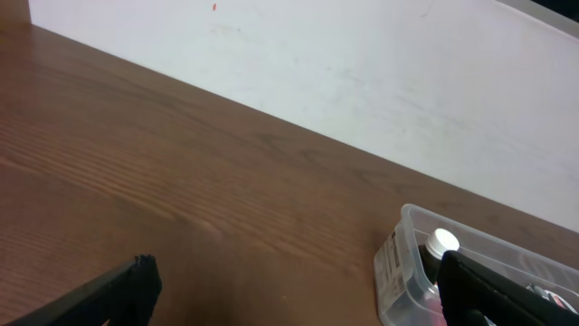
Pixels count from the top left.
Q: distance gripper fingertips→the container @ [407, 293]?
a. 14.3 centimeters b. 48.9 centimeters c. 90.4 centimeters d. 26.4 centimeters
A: d. 26.4 centimeters
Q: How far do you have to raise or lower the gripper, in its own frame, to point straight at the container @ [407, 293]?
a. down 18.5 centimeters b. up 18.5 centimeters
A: a. down 18.5 centimeters
